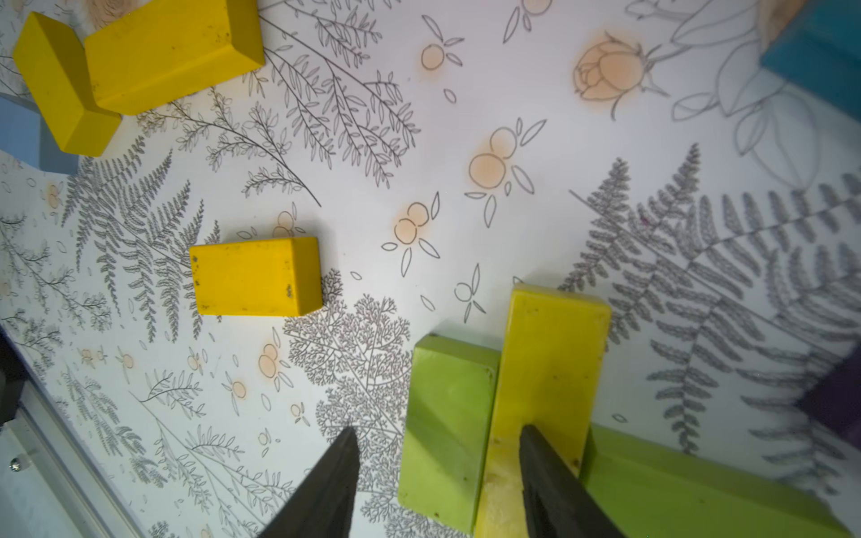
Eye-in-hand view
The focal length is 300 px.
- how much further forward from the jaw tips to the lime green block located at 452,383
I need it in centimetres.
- 1.5 centimetres.
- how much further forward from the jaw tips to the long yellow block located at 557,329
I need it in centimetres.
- 1.2 centimetres.
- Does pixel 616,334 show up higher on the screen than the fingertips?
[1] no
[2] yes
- 2
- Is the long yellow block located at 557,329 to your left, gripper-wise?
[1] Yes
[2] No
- 2
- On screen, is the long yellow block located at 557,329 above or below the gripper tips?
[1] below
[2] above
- 2
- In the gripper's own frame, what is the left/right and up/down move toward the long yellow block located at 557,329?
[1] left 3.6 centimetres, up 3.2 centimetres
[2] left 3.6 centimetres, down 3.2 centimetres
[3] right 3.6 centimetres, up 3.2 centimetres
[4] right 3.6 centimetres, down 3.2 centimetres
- 3
